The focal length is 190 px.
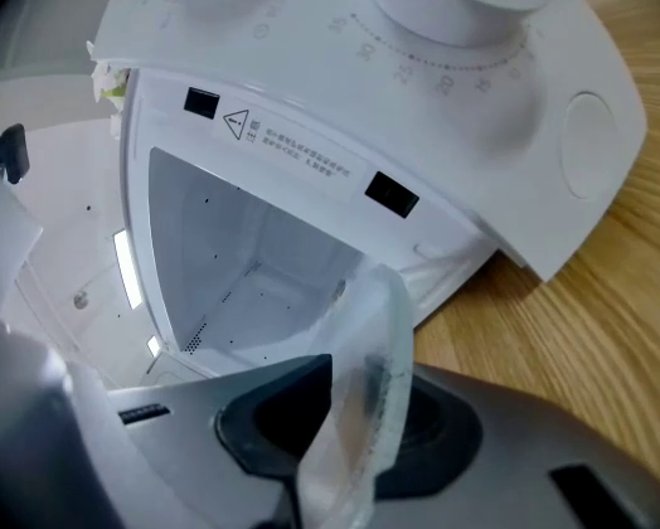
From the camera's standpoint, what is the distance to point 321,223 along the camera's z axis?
0.088m

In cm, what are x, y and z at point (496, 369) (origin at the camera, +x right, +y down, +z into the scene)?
(8.0, 5.2, 6.5)

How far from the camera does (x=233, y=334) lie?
29.3cm

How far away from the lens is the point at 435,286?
0.095 m

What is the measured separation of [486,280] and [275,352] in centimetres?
31.7

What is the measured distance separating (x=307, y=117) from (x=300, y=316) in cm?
36.1

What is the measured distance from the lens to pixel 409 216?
7.8 centimetres

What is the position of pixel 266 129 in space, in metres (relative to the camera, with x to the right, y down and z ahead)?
(-0.028, -0.056, 0.069)

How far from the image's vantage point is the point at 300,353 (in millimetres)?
309

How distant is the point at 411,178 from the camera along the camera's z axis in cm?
6.9

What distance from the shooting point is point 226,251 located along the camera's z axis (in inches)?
11.74

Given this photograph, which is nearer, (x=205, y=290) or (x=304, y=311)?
(x=205, y=290)

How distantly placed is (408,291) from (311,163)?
85mm

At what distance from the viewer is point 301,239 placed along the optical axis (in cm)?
37.6

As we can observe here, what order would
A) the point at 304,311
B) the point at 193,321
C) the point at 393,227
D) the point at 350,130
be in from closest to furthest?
the point at 350,130
the point at 393,227
the point at 193,321
the point at 304,311

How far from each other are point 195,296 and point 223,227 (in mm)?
105

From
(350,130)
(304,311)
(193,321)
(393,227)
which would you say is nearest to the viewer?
(350,130)

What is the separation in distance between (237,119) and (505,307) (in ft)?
0.522

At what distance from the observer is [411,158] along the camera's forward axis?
0.207ft

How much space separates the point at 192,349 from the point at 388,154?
0.331 m

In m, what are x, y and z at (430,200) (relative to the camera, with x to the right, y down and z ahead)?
(0.042, -0.028, 0.072)

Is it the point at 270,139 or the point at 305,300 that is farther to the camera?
the point at 305,300

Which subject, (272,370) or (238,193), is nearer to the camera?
(272,370)
